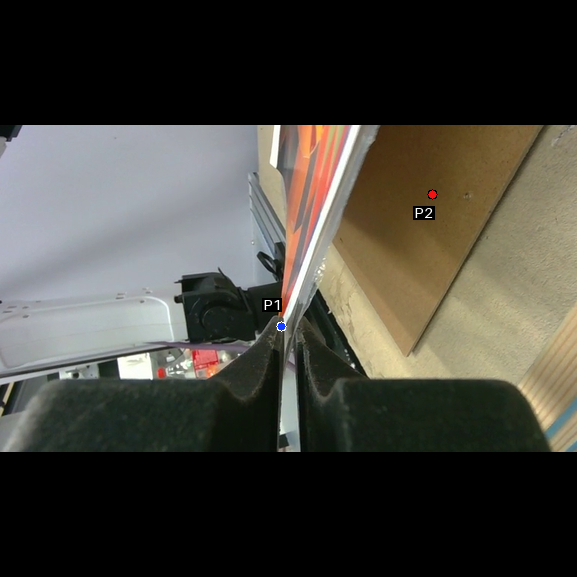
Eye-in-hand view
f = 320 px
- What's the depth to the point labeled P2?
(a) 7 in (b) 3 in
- a
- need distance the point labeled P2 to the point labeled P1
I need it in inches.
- 4 in
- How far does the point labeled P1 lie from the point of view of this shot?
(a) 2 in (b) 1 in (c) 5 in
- c
